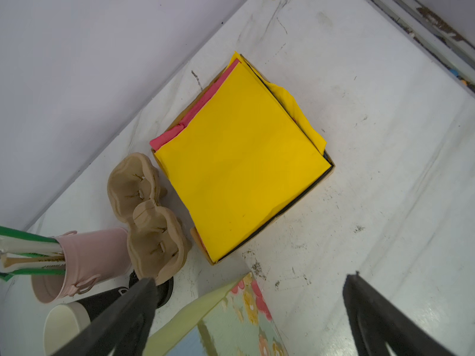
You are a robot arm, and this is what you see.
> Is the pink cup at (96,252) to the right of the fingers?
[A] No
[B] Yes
A
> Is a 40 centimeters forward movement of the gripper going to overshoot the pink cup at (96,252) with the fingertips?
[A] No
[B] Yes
B
